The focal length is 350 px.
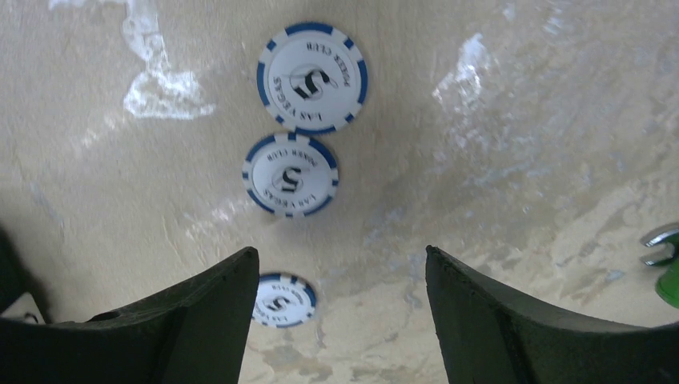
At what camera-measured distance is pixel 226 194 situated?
15.2 centimetres

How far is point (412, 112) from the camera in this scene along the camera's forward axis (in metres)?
0.14

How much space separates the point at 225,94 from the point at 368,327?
14.8cm

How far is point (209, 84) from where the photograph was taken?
5.00 inches

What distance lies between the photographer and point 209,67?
0.406 ft

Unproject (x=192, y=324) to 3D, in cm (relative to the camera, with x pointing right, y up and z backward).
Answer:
(-3.6, -3.0, -8.2)

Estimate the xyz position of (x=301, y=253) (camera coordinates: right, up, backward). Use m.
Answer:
(-0.022, -0.028, -0.172)

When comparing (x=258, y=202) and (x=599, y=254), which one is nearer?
(x=258, y=202)

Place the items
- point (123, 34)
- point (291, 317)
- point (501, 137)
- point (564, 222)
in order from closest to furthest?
point (123, 34) → point (501, 137) → point (564, 222) → point (291, 317)

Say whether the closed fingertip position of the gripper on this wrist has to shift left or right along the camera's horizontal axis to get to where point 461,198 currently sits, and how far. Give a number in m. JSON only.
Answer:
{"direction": "right", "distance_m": 0.054}

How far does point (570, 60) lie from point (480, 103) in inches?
1.35

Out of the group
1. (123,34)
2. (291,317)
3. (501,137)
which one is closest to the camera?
(123,34)

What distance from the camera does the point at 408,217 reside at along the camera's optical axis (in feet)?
0.53

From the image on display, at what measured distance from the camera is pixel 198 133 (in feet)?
0.45

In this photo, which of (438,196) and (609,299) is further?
(609,299)

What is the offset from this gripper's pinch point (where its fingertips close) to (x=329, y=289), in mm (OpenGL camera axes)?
(-7, -23, -37)

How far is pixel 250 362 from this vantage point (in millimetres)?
218

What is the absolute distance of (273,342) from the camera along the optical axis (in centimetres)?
20.8

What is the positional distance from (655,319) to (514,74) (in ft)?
0.63

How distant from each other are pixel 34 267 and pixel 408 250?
18.7 centimetres

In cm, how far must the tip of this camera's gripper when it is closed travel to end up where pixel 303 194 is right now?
3.2

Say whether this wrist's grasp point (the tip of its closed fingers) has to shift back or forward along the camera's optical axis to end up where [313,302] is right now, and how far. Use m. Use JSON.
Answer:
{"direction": "forward", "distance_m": 0.038}

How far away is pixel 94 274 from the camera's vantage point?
175 mm

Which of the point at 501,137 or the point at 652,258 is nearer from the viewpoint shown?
the point at 501,137

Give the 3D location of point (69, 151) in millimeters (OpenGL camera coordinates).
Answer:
(-112, 18, -139)

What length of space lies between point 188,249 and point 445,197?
12.4cm
